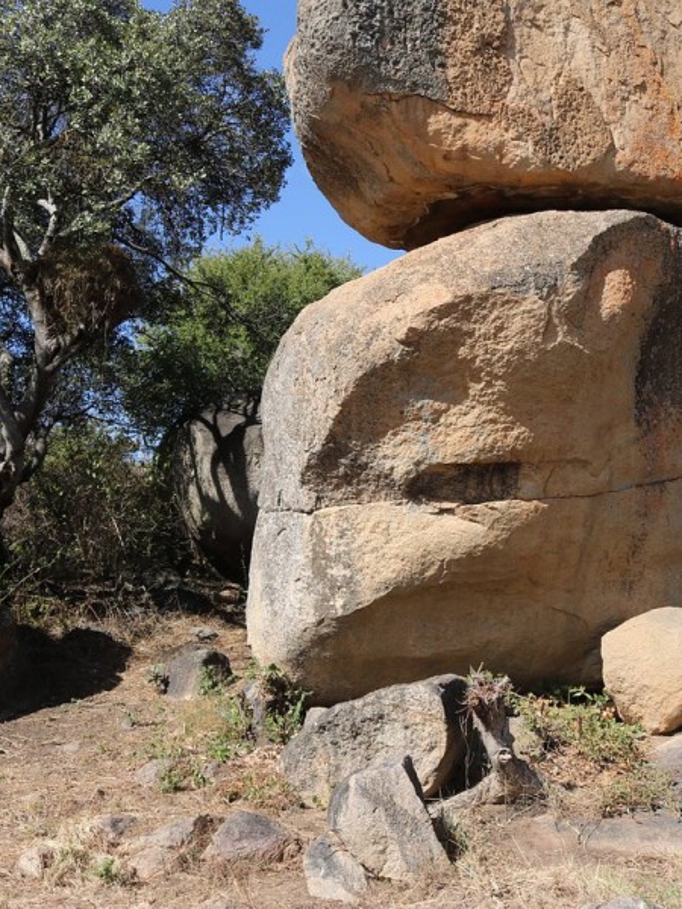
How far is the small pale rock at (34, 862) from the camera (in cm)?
526.6
